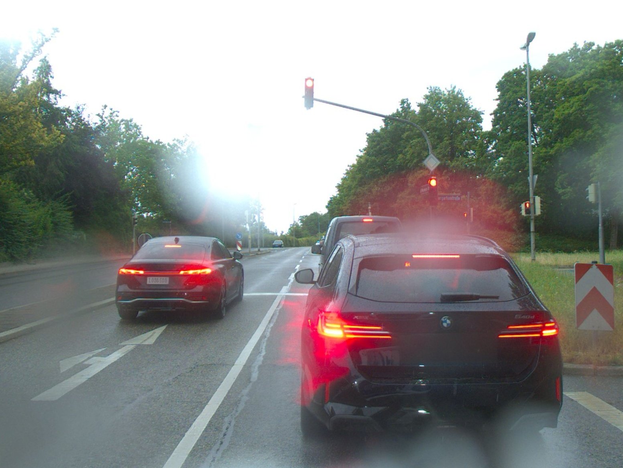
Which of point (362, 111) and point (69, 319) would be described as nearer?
point (69, 319)

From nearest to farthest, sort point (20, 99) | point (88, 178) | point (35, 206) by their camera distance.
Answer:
point (20, 99) < point (35, 206) < point (88, 178)

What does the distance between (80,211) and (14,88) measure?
12183 millimetres

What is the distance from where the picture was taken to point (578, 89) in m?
43.6

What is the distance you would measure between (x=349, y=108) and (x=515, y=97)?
33.3 metres

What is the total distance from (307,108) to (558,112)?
29.6m

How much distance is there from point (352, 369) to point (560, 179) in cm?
4305

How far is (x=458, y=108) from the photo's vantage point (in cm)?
5994

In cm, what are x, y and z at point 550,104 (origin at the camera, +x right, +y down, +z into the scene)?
(1824, -939, 4866)

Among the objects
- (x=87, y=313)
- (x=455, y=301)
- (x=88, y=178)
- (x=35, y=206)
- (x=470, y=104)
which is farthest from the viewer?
(x=470, y=104)

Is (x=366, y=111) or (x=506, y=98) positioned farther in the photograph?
(x=506, y=98)

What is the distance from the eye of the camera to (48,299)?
15508 millimetres

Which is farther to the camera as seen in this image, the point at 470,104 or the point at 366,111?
the point at 470,104

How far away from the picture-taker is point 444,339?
407 cm

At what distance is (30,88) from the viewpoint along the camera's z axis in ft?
95.1

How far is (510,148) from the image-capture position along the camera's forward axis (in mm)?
49627

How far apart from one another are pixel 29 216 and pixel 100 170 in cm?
950

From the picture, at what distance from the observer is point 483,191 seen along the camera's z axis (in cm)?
5264

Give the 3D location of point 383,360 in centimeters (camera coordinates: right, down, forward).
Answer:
(45, 76, 410)

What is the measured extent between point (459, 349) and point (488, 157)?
166 ft

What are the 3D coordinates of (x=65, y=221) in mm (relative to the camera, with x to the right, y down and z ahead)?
(-13819, -656, 37361)

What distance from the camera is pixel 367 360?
415 centimetres

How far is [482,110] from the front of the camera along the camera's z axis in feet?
200
